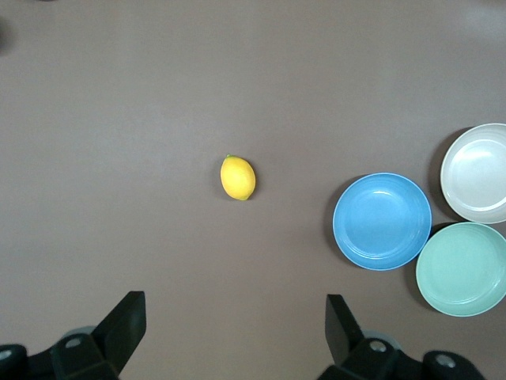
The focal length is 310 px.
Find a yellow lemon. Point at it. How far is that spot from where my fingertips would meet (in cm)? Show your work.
Where the fingertips would meet: at (236, 309), depth ≈ 16.4 cm
Yellow lemon: at (238, 174), depth ≈ 57.0 cm
Forward = object depth - fingertip depth = 57.0 - 16.4 = 40.6 cm
Right of the fingertips ≈ -2.1 cm
Down from the fingertips ≈ -9.7 cm
Total distance = √(forward² + right² + down²) = √(40.6² + (-2.1)² + (-9.7)²) = 41.8 cm
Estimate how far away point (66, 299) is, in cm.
65.9
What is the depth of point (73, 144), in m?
0.628
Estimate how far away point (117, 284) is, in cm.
65.5
